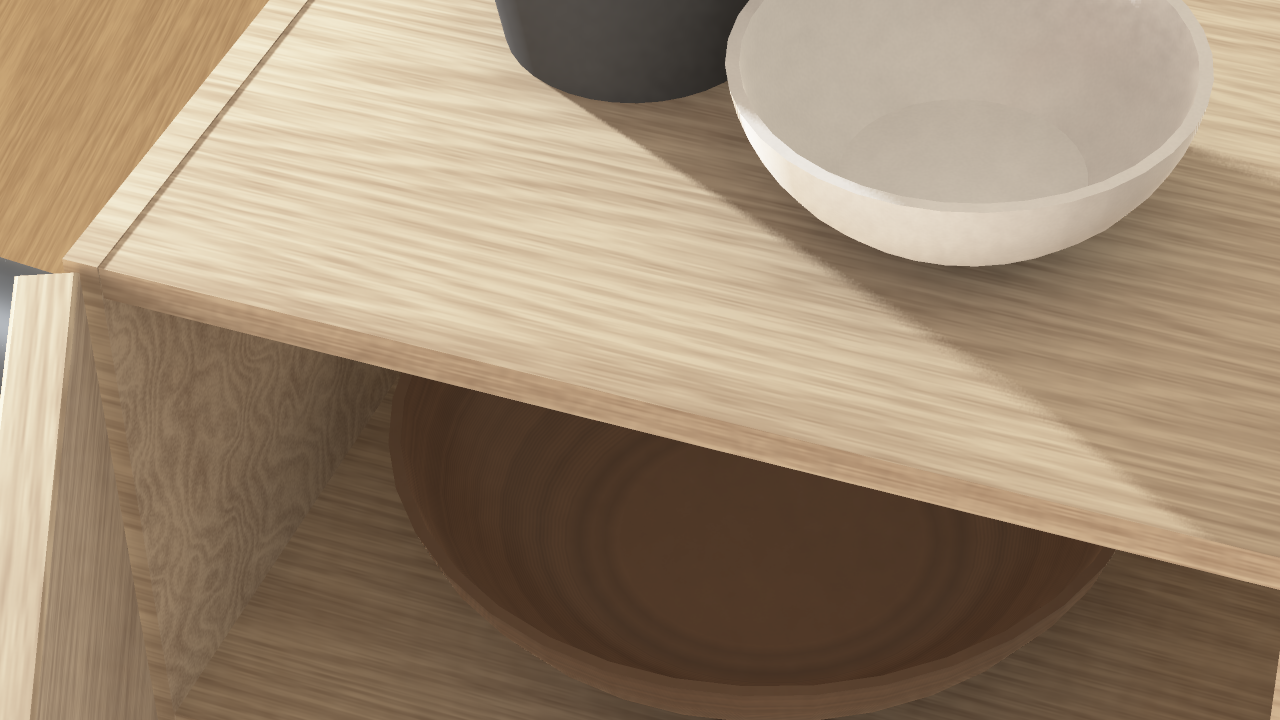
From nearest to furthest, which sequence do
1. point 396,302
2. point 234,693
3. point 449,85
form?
point 396,302 → point 449,85 → point 234,693

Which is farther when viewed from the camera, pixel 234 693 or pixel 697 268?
pixel 234 693

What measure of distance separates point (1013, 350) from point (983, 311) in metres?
0.014

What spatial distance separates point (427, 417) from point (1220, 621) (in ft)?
0.673

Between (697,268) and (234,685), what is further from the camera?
(234,685)

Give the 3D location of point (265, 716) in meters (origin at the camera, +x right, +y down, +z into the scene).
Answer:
(-0.092, 0.087, 0.838)

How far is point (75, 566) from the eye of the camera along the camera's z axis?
2.339ft

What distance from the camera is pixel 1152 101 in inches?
29.56

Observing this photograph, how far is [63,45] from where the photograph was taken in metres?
3.562

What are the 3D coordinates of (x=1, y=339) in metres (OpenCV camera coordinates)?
(-0.238, -0.008, 1.276)

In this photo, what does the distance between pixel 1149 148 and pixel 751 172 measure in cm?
8.8

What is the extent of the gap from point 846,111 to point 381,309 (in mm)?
117

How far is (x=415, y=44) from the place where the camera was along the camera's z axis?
804 millimetres

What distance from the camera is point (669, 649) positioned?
0.845 metres

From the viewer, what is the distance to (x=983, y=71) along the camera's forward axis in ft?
2.549

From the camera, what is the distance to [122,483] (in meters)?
0.789

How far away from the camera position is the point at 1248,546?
0.672m
